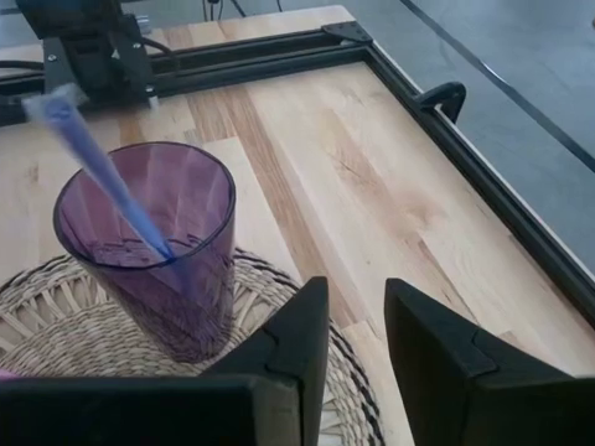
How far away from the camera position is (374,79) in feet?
1.84

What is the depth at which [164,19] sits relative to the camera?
7.623 feet

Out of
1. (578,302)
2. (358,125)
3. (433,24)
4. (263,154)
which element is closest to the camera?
(578,302)

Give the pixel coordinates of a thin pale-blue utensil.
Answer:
(105, 174)

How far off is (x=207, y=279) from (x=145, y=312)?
0.132 ft

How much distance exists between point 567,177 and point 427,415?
1993mm

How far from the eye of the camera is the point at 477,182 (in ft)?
1.43

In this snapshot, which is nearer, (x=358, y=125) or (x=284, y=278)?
(x=284, y=278)

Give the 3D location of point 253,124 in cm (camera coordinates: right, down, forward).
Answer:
(-5.3, -12.1, 49.7)

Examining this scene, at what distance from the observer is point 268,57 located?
566 millimetres

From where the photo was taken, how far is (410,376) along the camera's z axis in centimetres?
8.3

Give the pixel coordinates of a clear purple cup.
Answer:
[197,291]

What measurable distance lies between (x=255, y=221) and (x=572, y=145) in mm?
1973

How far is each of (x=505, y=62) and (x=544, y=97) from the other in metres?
0.34

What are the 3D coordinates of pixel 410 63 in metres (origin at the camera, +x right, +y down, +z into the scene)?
(0.633, -0.885, 2.198)

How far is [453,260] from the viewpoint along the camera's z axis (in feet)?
1.24

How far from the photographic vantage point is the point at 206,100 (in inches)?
20.64

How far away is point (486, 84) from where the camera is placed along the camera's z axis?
2093mm

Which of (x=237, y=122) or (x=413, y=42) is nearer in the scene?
(x=237, y=122)
